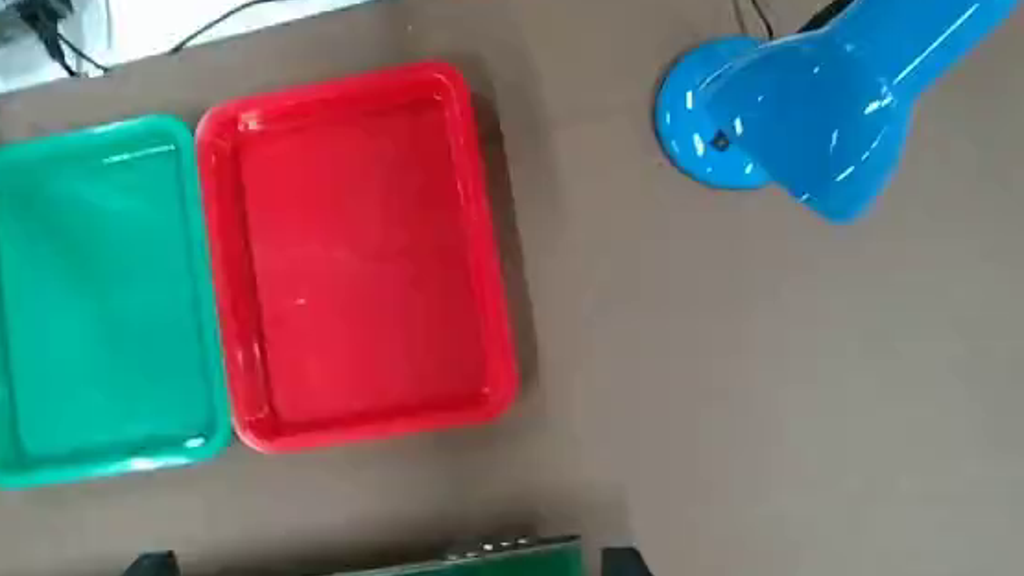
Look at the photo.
If you cut the picture in two and binned the half with the green tray at 83,281, which half, left or right, did you bin?

Left.

With the gripper at the image centre, which of its sides is more likely to bump the green tray at 83,281, left or right?

Left.

Is the pixel column number of the red tray at 357,276 lower than that of the image's centre column?

Yes.

